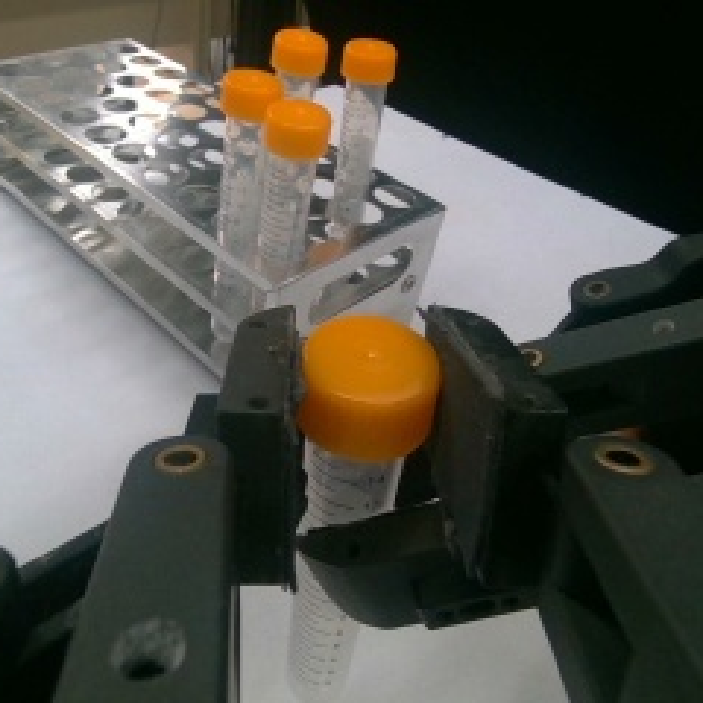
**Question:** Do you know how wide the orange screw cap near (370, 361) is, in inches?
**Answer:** 0.7 inches

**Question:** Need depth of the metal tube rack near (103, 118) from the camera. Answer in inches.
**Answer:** 12.0 inches

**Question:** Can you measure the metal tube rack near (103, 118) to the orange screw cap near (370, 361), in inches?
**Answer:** 10.4 inches

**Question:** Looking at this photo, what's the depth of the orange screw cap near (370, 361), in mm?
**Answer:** 88 millimetres

